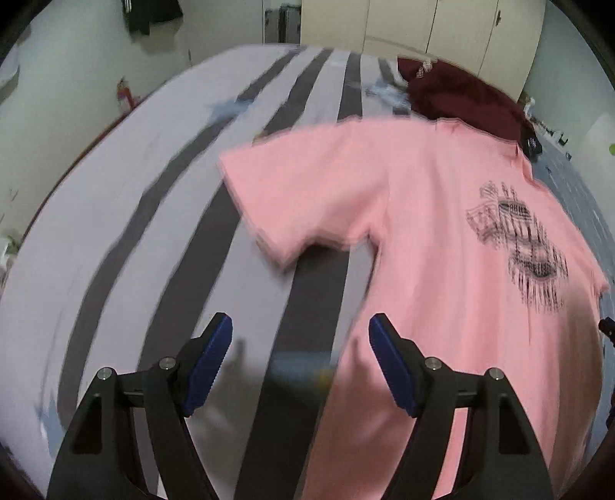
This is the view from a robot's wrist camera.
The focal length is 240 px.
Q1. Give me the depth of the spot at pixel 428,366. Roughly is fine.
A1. Around 0.07 m

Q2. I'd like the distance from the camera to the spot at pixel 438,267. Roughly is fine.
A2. Around 0.20 m

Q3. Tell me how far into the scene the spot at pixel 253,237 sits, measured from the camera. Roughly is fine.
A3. Around 0.21 m

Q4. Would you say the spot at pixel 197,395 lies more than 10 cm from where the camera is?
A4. No

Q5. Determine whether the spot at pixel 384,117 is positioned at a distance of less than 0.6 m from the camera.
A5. Yes

